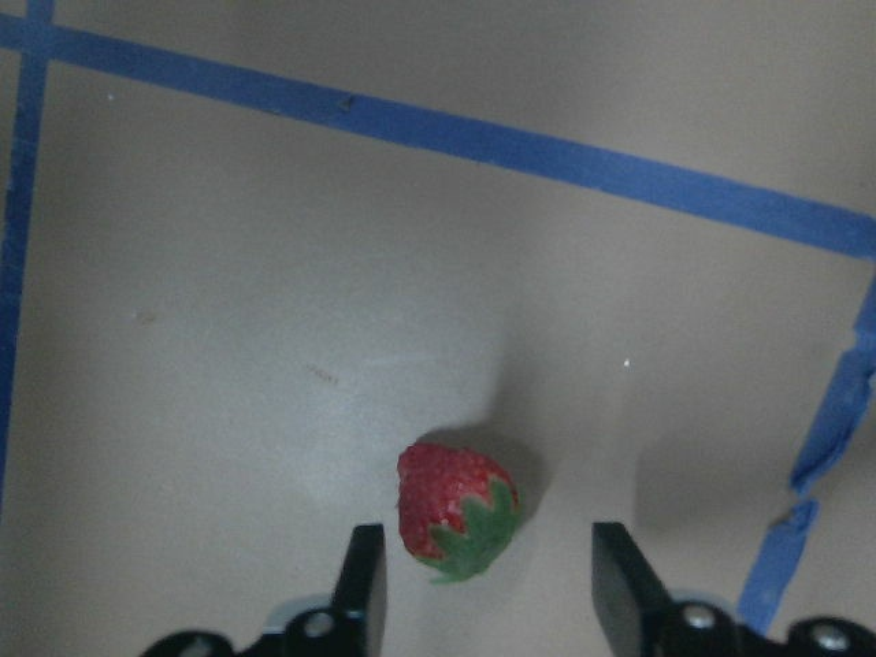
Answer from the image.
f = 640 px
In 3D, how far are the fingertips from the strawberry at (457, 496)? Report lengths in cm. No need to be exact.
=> ~2 centimeters
